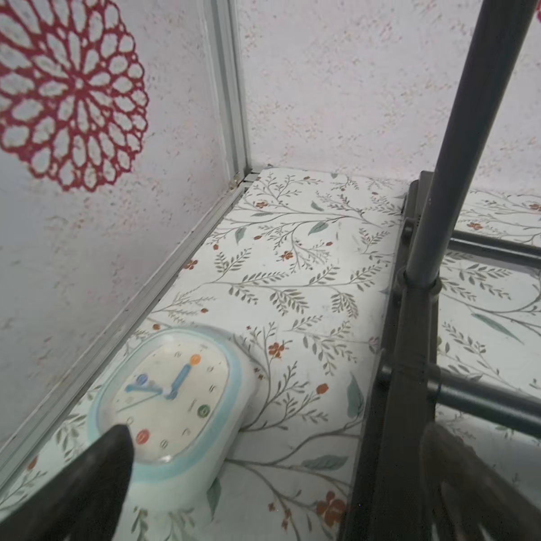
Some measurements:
Question: Does the end effector have to travel left to line up with the blue-rimmed clock seen at <169, 398>?
Answer: Yes.

Question: Find the depth of the blue-rimmed clock seen at <169, 398>. A rough figure will do.
Answer: Approx. 0.20 m.

